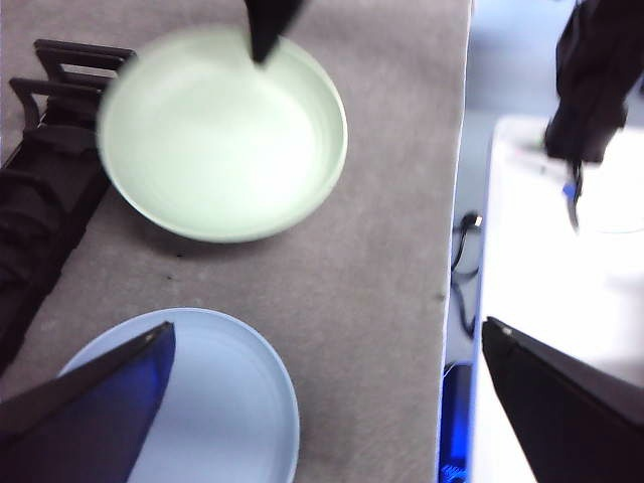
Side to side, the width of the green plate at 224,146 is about 21cm.
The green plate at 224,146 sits 42cm from the camera.
